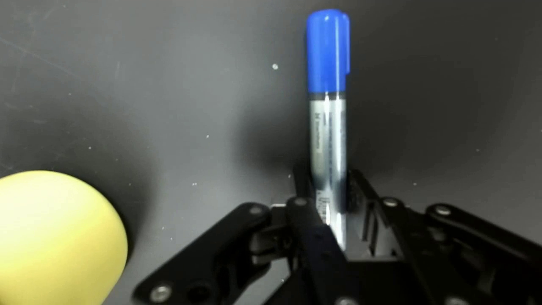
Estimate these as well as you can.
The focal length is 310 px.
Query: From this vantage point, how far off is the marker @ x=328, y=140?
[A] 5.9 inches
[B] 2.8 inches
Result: A
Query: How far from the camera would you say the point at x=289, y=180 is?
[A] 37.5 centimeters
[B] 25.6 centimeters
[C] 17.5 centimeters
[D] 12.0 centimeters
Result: C
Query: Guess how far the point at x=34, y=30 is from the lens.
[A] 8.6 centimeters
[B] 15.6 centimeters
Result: B
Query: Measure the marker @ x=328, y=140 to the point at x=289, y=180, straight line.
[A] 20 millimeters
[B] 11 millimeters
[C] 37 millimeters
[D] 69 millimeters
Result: C
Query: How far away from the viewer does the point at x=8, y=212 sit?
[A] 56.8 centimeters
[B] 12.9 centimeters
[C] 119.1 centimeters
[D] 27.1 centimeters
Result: B
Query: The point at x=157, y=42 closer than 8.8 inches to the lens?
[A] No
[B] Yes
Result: B
